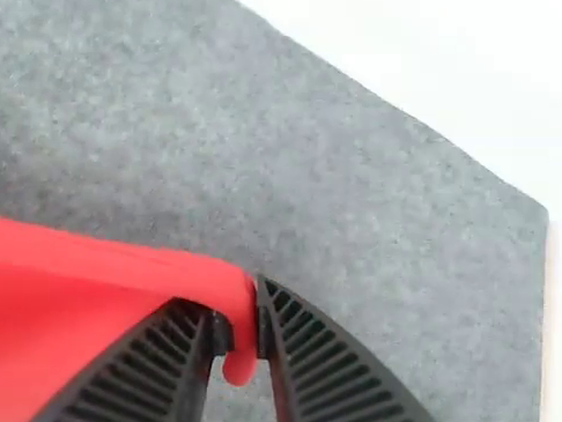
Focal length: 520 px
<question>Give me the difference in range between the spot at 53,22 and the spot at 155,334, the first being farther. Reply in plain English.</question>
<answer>The difference in camera distance, the spot at 53,22 minus the spot at 155,334, is 24.4 cm.</answer>
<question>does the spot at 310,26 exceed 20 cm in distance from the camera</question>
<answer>yes</answer>
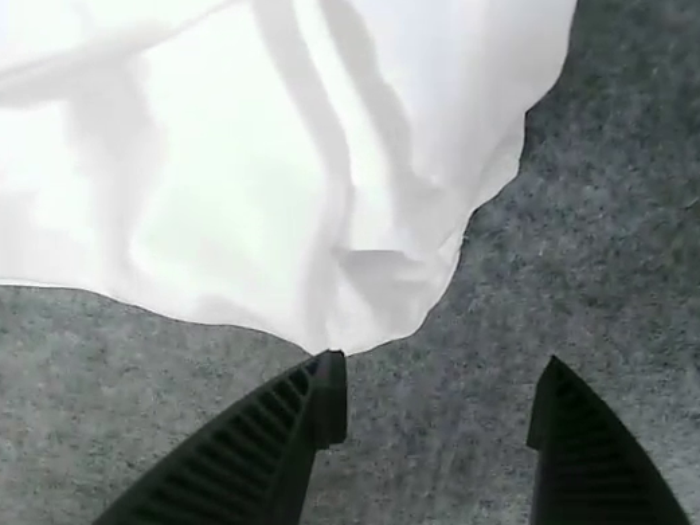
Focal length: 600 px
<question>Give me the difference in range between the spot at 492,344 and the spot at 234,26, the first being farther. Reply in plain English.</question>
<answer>The difference in camera distance, the spot at 492,344 minus the spot at 234,26, is 3.5 cm.</answer>
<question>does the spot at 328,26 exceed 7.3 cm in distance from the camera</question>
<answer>yes</answer>
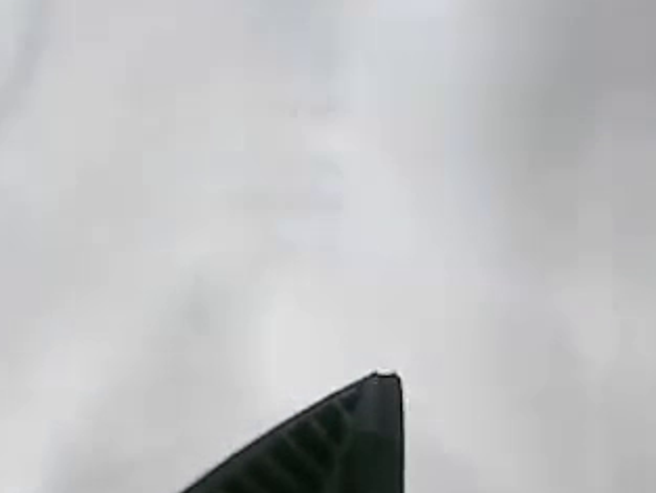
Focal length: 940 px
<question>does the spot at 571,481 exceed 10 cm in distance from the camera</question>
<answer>yes</answer>
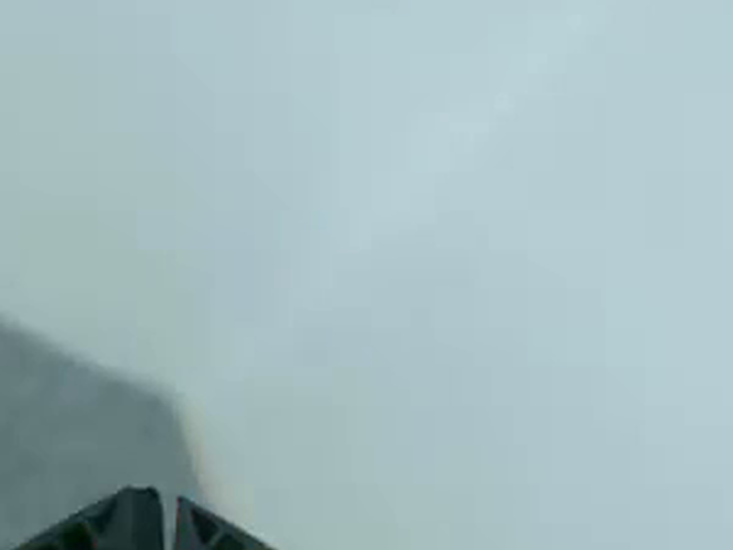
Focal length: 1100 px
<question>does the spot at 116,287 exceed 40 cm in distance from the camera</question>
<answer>yes</answer>
